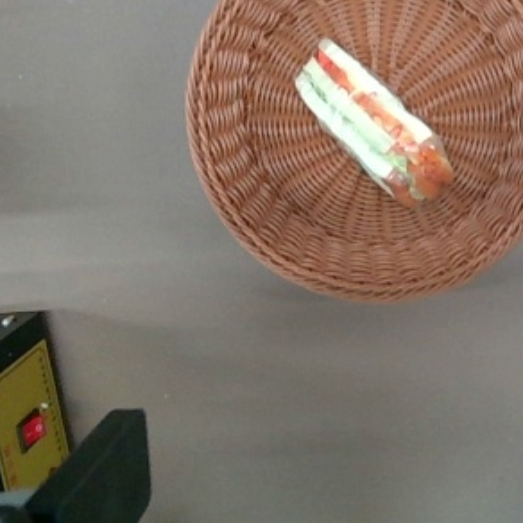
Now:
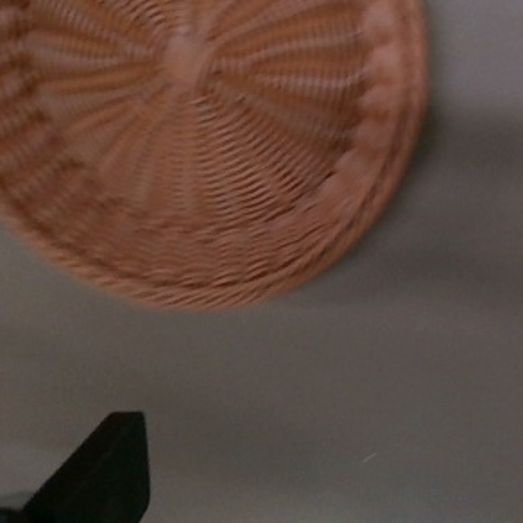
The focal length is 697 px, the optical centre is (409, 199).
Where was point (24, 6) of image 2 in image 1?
[245, 98]
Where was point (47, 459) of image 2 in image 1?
[277, 465]
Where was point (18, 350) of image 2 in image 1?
[248, 375]
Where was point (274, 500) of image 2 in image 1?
[471, 456]
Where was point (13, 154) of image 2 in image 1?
[254, 209]
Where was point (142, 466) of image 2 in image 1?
on the gripper
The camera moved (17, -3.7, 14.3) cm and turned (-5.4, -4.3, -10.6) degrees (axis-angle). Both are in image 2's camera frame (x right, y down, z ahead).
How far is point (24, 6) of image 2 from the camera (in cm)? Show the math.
In image 1: (245, 98)
Lens distortion: small
With the camera's turn undone = (245, 98) rotated by (5.4, 4.3, 10.6) degrees = (324, 8)
Parallax in x = 324 - 24 = 300 px
Pixels from centre = 324 - 409 = -85 px
Depth = (focal length · move right - pixels from centre · move ahead) / parallax = (697 · 17 - (-85) · 14.3) / 300 = (11849 - (-1215.5)) / 300 = 13064.5 / 300 = 43.5 cm
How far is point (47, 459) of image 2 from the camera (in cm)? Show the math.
In image 1: (277, 465)
Lens distortion: small
With the camera's turn undone = (277, 465) rotated by (5.4, 4.3, 10.6) degrees = (295, 367)
Parallax in x = 295 - 47 = 248 px
Pixels from centre = 295 - 409 = -114 px
Depth = (focal length · move right - pixels from centre · move ahead) / parallax = (697 · 17 - (-114) · 14.3) / 248 = (11849 - (-1630.2)) / 248 = 13479.2 / 248 = 54.4 cm
